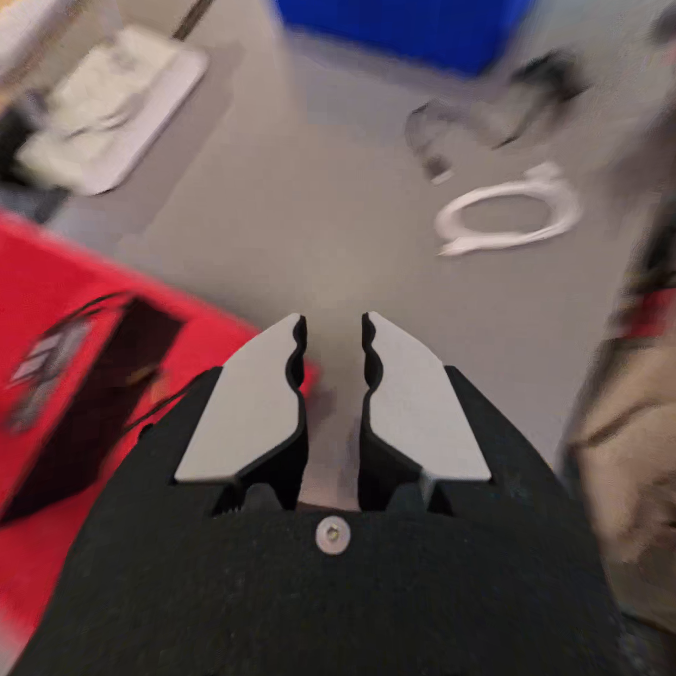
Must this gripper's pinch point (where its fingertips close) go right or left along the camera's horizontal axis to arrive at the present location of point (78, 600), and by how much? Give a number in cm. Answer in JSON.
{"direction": "left", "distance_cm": 4.0}

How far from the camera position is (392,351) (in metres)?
0.101

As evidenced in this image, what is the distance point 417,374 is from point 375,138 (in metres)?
0.322

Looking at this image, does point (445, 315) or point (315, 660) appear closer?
point (315, 660)

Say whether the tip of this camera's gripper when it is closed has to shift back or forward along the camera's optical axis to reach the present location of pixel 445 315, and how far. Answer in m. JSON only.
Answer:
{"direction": "forward", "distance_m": 0.121}

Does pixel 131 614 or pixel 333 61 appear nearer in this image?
pixel 131 614

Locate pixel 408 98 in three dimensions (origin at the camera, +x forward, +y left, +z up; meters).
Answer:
(0.318, -0.079, 0.269)

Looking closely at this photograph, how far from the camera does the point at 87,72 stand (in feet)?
1.264

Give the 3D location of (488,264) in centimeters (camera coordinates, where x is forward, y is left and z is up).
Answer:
(26.8, -14.2, 6.9)

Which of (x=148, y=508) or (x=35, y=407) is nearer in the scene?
(x=148, y=508)

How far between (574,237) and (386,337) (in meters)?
0.270

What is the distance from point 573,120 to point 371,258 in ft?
0.812

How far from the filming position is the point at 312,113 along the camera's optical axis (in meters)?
0.330

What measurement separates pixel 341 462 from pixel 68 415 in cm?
21.3

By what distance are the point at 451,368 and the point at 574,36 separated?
455 millimetres

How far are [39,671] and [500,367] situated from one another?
27.9cm

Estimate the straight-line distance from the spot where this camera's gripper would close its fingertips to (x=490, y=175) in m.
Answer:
0.262

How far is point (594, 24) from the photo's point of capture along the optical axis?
0.308 meters

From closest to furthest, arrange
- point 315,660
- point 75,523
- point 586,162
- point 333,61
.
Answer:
point 315,660
point 75,523
point 586,162
point 333,61

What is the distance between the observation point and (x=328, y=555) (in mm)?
47

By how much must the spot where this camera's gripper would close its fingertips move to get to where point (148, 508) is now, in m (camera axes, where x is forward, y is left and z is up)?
(-0.087, 0.036, -0.044)

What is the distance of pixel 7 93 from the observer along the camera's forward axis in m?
0.217

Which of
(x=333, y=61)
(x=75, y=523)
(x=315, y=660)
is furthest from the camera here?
(x=333, y=61)

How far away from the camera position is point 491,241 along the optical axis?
0.268 metres

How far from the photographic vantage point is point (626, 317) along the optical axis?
0.867ft

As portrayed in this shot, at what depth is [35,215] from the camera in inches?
13.90

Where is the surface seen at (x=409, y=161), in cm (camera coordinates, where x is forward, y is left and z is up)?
(30.1, -7.6, 18.7)
